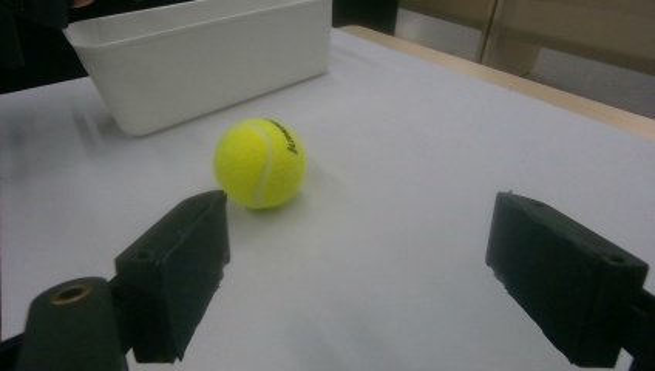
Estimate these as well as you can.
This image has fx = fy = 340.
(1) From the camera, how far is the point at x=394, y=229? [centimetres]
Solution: Roughly 24.6 centimetres.
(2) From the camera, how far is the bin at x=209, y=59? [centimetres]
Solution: Roughly 34.2 centimetres.
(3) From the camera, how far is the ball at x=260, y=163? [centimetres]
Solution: Roughly 22.2 centimetres.
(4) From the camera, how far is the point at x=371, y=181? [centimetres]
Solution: Roughly 28.6 centimetres.
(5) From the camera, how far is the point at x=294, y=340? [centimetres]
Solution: Roughly 18.6 centimetres.
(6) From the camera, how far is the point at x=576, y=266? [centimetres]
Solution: Roughly 6.9 centimetres.
